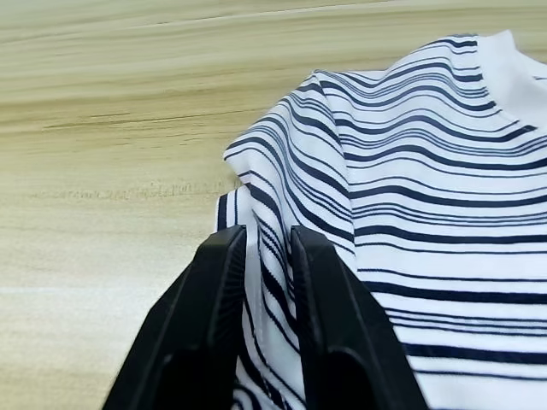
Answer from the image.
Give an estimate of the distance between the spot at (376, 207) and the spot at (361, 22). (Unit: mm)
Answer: 163
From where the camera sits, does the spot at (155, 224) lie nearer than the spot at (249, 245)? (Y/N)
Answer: N
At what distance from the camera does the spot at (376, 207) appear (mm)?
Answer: 109
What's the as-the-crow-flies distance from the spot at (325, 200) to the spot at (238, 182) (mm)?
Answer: 43
